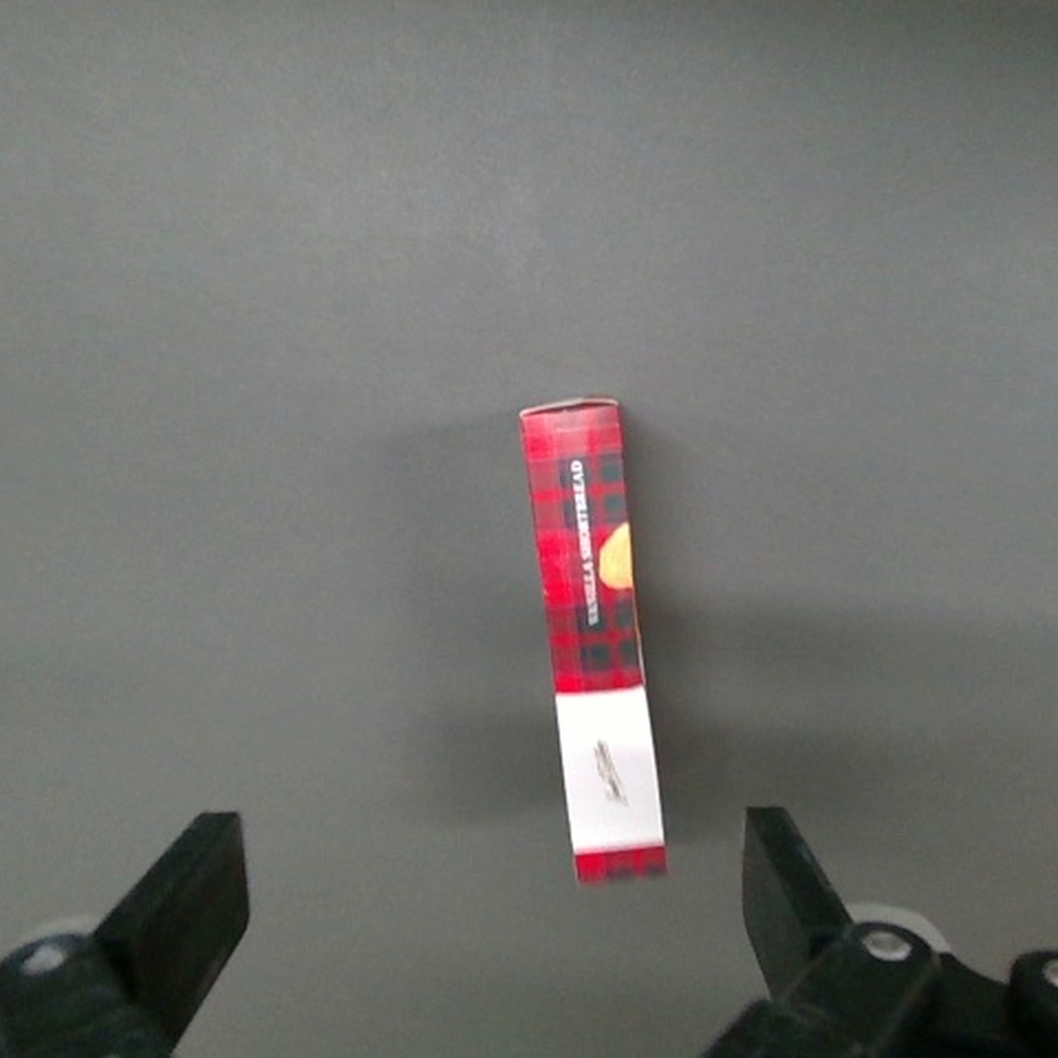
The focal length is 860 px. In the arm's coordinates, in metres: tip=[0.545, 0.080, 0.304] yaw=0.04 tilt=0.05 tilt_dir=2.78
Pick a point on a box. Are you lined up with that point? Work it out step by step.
Box: pixel (596, 638)
Where the gripper would land: (541, 595)
Error right in the image ≈ 0.023 m
Error up in the image ≈ -0.019 m
Image right, in the arm's axes = (cos(yaw), sin(yaw)) = (cos(0.04), sin(0.04)) = (0.999, 0.040)
Image up, in the arm's axes = (-sin(yaw), cos(yaw)) = (-0.040, 0.999)
Move = error right · image right + error up · image up = 0.023 · (0.999, 0.040) + (-0.019) · (-0.040, 0.999) = (0.024, -0.018) m
Target = tip + move = (0.545, 0.080) + (0.024, -0.018) = (0.569, 0.062) m
Distance to move = √(0.024² + (-0.018)²) = 0.030 m
Lined up (within 0.02 m)? 0.030 ≥ 0.02, so no
